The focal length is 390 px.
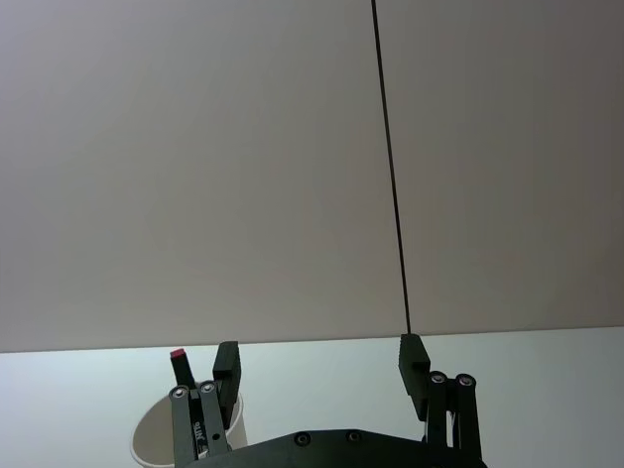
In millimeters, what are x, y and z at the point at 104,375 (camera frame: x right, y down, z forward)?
(-309, 211, 575)

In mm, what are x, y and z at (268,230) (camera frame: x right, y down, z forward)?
(-58, -5, 522)

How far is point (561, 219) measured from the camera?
1.491 feet

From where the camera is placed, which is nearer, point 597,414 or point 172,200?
point 597,414

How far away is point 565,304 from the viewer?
493 millimetres

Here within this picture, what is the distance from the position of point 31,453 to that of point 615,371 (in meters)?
0.687

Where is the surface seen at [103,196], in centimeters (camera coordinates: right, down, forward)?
(-29.2, -5.2, 54.3)

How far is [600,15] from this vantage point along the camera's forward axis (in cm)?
37.6

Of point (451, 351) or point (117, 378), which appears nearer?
point (451, 351)

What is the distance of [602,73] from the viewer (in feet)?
1.291

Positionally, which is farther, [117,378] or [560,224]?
[117,378]

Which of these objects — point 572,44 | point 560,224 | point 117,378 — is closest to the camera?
point 572,44

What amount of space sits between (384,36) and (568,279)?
0.365 m

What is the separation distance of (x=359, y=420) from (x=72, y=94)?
532 mm

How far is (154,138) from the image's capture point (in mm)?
500

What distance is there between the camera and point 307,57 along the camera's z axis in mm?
436

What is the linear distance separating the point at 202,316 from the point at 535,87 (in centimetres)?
52.1

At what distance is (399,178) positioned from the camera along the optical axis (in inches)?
18.45

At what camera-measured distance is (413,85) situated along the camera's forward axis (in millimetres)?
428

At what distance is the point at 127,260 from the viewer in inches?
22.64

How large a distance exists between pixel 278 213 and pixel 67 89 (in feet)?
1.021

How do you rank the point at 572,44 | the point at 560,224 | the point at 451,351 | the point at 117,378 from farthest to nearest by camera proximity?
the point at 117,378 > the point at 451,351 > the point at 560,224 > the point at 572,44

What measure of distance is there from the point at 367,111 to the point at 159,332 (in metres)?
0.457
